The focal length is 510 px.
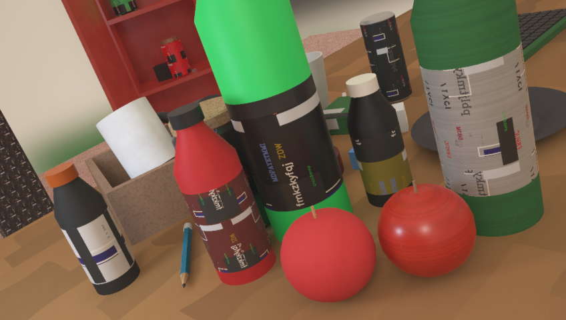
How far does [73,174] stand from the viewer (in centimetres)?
50.4

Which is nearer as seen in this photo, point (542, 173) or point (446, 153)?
point (446, 153)

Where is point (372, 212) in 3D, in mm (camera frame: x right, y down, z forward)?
(92, 54, 520)

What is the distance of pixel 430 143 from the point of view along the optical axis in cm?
58.8

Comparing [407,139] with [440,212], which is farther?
[407,139]

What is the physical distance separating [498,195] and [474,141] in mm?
51

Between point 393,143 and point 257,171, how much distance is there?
0.14 metres

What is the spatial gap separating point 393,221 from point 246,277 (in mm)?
160

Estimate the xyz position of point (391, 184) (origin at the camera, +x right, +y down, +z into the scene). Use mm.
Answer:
(109, 24, 507)

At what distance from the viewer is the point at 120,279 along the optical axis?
534 mm

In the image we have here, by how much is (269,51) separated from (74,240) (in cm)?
27.6

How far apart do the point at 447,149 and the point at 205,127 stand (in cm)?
20.5

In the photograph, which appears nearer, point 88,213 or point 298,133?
point 298,133

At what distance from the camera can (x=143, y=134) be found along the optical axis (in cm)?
64.5

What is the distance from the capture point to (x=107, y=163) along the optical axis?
2.545 ft

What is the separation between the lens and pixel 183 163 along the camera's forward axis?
1.433 ft

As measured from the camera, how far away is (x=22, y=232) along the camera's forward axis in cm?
79.1

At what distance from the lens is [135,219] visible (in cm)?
61.9

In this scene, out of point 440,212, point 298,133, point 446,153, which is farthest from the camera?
point 298,133

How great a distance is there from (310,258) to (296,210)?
114 millimetres

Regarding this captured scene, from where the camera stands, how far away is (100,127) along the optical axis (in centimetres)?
65.0

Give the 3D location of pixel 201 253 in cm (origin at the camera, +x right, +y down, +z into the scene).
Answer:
(-8.9, 10.3, 55.3)

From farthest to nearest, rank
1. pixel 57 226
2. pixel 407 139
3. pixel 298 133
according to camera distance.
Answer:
1. pixel 57 226
2. pixel 407 139
3. pixel 298 133
